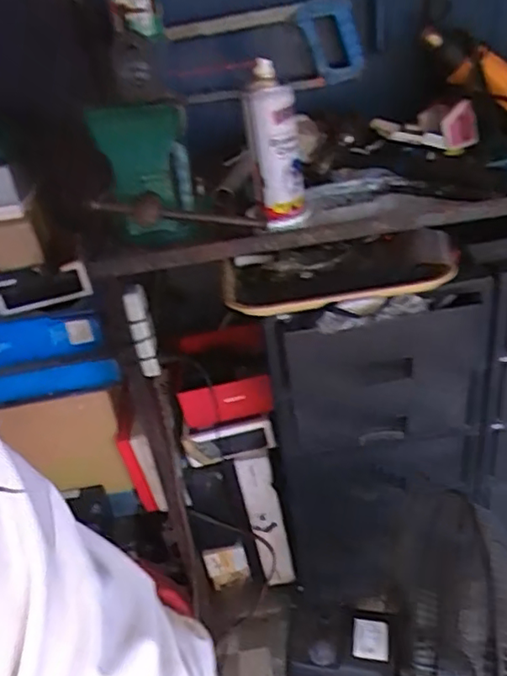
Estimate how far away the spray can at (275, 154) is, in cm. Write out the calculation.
Opposite edges: (261, 57), (281, 230)
True size ≈ 22.8 cm
Size in the image = sqrt((281 - 261)^2 + (230 - 57)^2) = 174 px
Focal length ≈ 590 px
Distance = focal length * true size / size in the image = 590 * 22.8 / 174 = 77.3 cm
